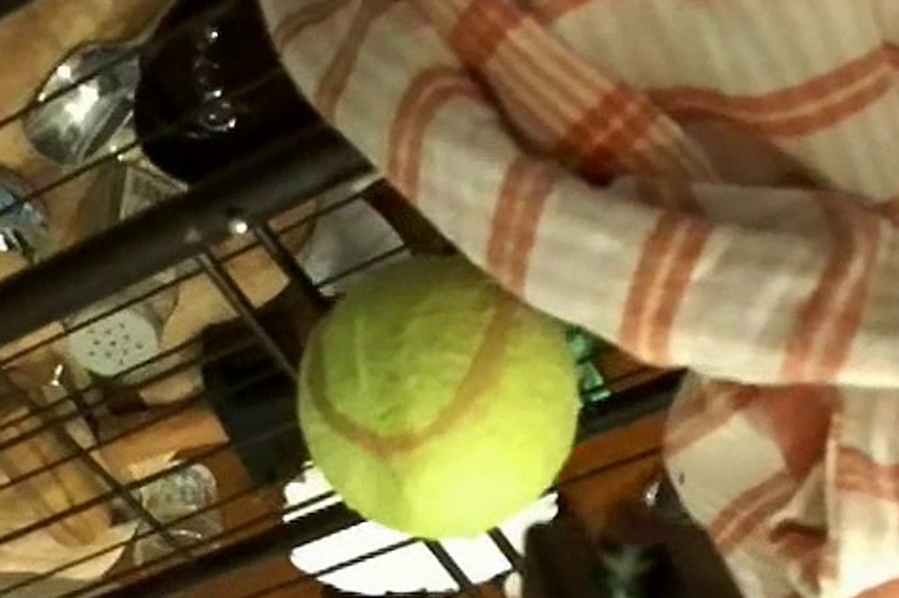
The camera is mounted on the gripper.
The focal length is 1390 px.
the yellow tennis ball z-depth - 28.5 centimetres
